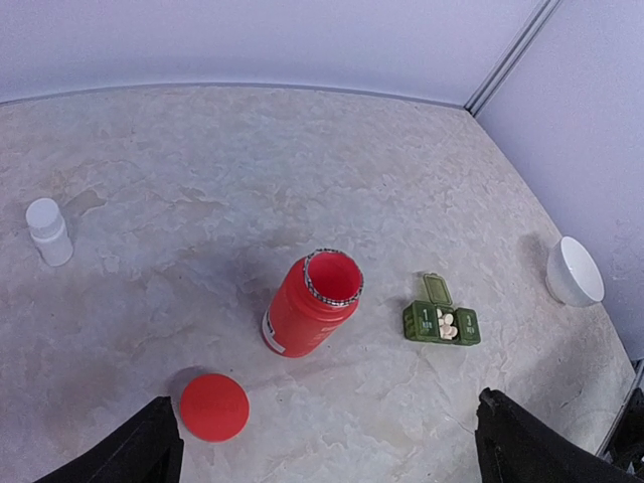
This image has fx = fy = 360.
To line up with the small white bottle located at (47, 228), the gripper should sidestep left.
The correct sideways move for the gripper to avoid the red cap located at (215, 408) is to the right.
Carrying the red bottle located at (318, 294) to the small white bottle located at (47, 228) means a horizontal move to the left in the frame.
